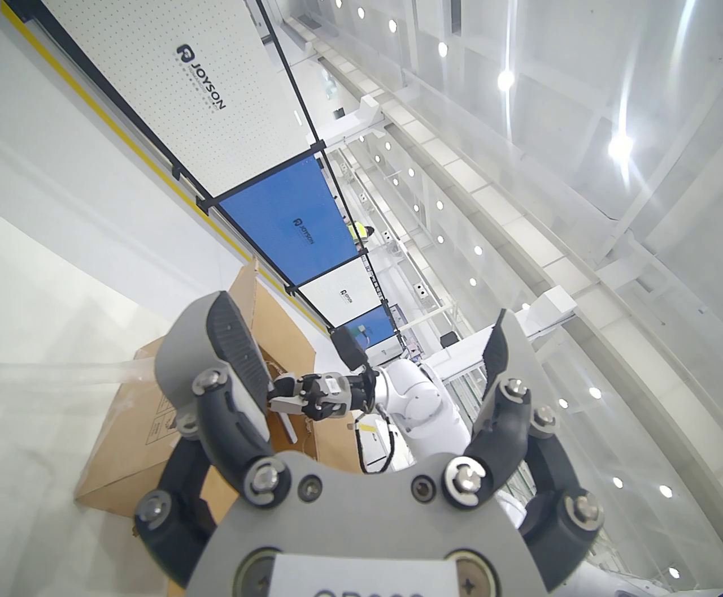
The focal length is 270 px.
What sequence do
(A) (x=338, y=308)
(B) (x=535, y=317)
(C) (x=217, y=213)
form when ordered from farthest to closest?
(B) (x=535, y=317), (A) (x=338, y=308), (C) (x=217, y=213)

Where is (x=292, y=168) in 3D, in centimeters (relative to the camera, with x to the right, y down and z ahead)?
(-64.9, -110.8, 227.8)

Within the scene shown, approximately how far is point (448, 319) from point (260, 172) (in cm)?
836.0

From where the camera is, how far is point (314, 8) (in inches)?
463.67

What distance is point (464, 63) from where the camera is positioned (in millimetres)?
8004

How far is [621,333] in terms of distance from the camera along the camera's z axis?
614.3 cm

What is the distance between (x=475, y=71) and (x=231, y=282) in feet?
32.248

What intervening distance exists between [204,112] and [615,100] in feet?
26.069

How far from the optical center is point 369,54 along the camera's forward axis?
11.128m

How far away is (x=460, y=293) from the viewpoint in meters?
9.719

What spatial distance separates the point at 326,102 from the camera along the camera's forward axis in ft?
36.505

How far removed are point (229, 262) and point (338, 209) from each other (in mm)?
1185

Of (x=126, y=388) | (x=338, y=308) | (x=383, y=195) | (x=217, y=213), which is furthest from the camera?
(x=383, y=195)

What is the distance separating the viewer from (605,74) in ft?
16.945

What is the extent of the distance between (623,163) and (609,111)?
1.214 m

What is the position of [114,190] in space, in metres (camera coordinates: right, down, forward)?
(-1.343, -0.571, 1.347)

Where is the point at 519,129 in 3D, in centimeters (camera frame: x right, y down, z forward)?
(432.9, -482.3, 746.6)

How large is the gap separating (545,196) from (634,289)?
3394mm

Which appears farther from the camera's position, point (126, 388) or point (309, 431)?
point (309, 431)

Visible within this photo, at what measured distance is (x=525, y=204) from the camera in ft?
25.817

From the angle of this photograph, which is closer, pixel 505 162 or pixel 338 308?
pixel 338 308

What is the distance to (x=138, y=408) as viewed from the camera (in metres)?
0.308

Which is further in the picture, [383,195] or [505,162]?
[383,195]
